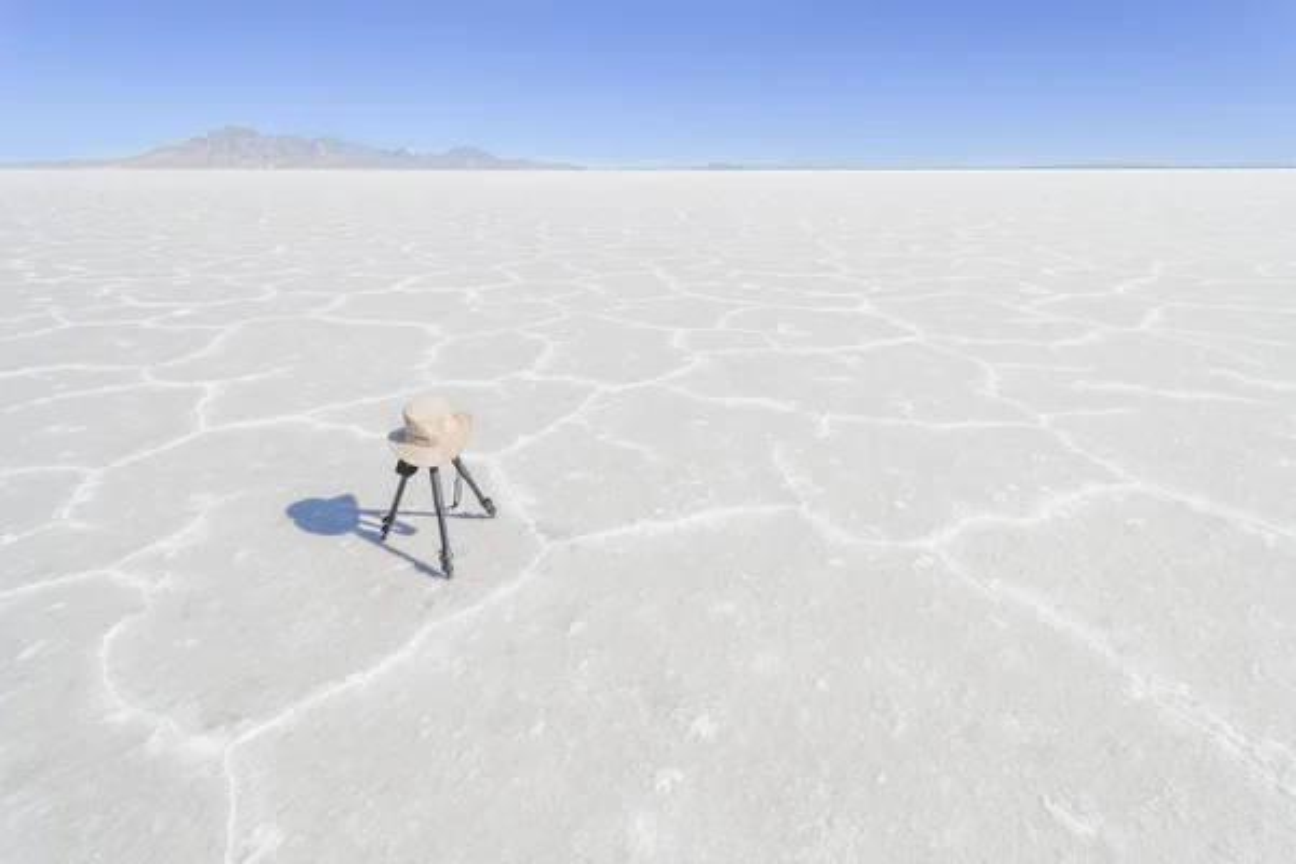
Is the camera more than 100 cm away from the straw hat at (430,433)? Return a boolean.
true
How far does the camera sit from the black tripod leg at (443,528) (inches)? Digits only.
139.5
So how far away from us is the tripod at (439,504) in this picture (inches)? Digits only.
136.9
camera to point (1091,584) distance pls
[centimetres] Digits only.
362.6
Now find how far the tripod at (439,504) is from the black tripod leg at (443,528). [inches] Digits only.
4.7
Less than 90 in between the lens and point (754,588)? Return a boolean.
false
